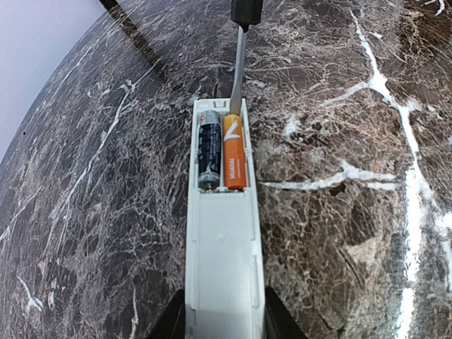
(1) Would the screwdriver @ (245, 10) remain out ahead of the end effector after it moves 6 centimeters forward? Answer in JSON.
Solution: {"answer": false}
